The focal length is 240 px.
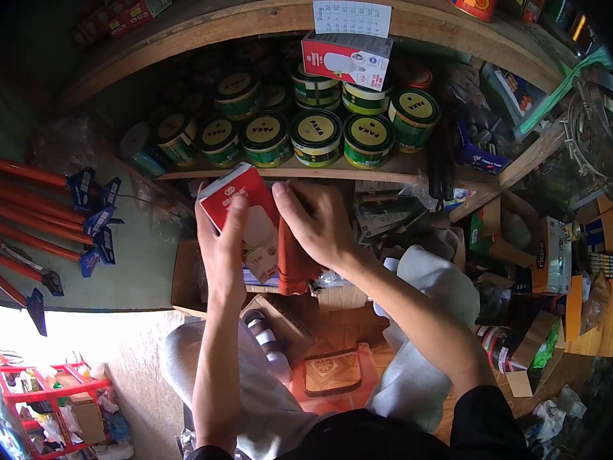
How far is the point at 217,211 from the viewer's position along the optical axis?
0.779 feet

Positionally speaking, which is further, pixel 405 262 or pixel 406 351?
pixel 405 262

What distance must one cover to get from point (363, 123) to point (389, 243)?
424 millimetres

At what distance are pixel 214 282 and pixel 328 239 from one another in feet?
0.451

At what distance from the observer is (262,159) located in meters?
0.452

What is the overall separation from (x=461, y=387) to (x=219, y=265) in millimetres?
334

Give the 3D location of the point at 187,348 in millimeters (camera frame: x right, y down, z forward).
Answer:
(-178, 179, 289)

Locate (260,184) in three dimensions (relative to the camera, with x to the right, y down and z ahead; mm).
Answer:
(-49, -49, 247)

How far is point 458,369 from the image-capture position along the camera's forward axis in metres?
0.218

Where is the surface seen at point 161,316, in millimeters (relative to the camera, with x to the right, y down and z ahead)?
(-768, 460, 1013)

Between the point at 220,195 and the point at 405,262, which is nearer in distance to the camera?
the point at 220,195

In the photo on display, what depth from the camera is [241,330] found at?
52.4 cm

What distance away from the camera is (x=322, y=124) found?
427 mm

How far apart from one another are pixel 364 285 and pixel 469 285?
7.97 inches

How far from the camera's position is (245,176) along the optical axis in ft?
0.779

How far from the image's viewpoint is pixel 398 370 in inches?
13.63

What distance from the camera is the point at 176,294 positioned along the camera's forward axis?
2.529 feet

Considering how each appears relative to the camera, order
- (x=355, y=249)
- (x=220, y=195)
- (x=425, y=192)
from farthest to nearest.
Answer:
(x=425, y=192)
(x=355, y=249)
(x=220, y=195)

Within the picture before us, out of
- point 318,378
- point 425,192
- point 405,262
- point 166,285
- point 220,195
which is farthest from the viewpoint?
point 318,378

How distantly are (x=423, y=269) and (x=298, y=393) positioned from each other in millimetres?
452

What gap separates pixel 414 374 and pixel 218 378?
11.86 inches

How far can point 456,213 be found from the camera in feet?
2.234

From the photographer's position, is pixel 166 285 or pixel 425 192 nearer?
pixel 425 192
